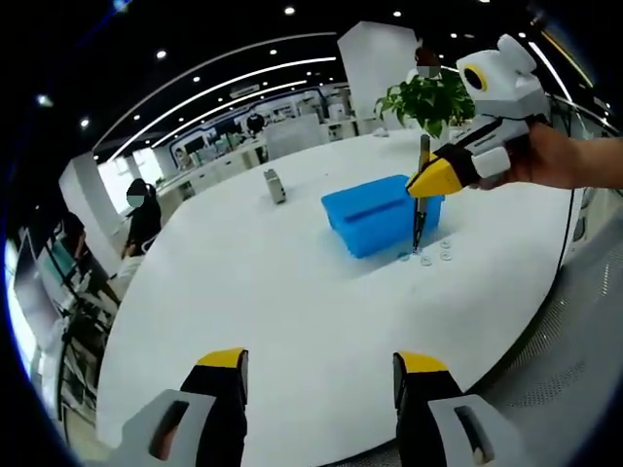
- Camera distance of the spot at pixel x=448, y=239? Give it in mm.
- 266 millimetres or so.
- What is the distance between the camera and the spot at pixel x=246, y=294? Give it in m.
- It's 0.28 metres away.
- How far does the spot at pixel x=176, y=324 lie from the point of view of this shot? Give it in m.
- Roughly 0.26 metres.
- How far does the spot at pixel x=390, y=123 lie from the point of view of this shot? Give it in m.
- I'd estimate 2.14 metres.
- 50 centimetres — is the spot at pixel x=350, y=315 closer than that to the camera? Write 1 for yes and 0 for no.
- 1
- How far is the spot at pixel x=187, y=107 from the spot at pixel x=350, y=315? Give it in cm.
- 550 centimetres
